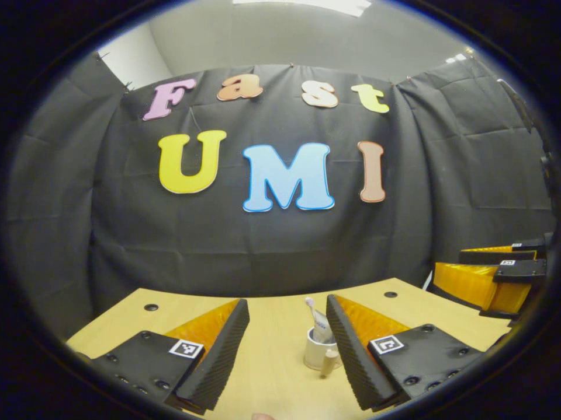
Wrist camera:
1. What is the direct line distance between the surface at x=347, y=229 and the surface at x=345, y=133, in centimeters? Return JSON.
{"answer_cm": 46.5}
2. Roughly how far is the surface at x=259, y=240 from the surface at x=349, y=231 in the actual scene, in centimeters? Return JSON.
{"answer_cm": 36.3}
3. Estimate how far from the lens the surface at x=345, y=133 is. Use centimeters. Return JSON.
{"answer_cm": 70.6}
4. How far away from the viewer does the surface at x=259, y=240 sit, in centimeters? Return JSON.
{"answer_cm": 67.3}
5. How far does the surface at x=416, y=175 lie from the point of view of this shot, in centimeters? Return JSON.
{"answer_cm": 67.6}
6. What's the depth to the surface at x=349, y=231, in centimeters? Return JSON.
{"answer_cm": 72.1}
7. what is distance between the surface at x=416, y=175 and the surface at x=319, y=141
Use centimeters. Return JSON.
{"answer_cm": 48.1}
